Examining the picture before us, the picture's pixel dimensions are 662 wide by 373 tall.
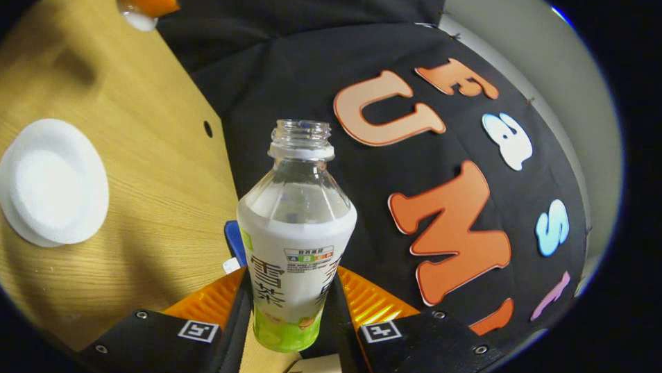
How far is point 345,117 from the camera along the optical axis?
597mm

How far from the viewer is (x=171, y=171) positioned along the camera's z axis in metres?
0.31

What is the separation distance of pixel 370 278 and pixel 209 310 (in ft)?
1.48

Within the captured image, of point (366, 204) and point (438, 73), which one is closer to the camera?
point (366, 204)

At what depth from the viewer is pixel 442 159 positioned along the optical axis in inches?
21.33

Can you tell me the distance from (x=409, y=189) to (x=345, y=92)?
0.37 meters

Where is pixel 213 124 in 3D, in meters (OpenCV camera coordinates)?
(-0.354, -0.214, 0.589)

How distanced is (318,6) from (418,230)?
3.102ft

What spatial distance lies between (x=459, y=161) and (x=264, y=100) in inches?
23.95

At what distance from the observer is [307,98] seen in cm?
61.8

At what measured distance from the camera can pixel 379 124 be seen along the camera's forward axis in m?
0.58

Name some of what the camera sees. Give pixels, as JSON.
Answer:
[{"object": "clear uncapped plastic water bottle", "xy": [294, 229]}, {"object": "teacup", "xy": [51, 184]}]

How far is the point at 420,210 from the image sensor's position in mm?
501

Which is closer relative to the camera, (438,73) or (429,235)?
(429,235)

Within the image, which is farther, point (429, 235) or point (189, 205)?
point (429, 235)

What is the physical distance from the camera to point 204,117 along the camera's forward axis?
0.54 metres

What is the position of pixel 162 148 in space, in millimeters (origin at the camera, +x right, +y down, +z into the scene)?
(-285, -72, 298)

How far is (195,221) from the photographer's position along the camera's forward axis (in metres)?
0.33
